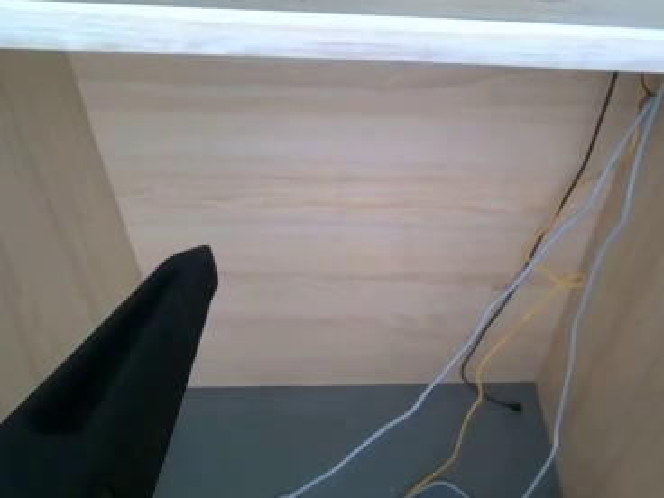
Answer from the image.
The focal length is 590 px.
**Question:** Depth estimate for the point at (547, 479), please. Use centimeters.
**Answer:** 103.1

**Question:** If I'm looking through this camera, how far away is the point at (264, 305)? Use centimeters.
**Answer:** 103.9

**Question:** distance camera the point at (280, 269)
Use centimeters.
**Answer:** 98.1

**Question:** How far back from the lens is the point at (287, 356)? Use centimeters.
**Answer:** 113.3

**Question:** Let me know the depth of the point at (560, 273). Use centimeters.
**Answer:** 96.4

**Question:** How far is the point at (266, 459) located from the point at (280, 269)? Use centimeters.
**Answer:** 36.6

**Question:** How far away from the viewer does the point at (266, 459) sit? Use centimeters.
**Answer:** 108.4

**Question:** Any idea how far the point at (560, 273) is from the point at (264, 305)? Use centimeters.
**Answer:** 50.6

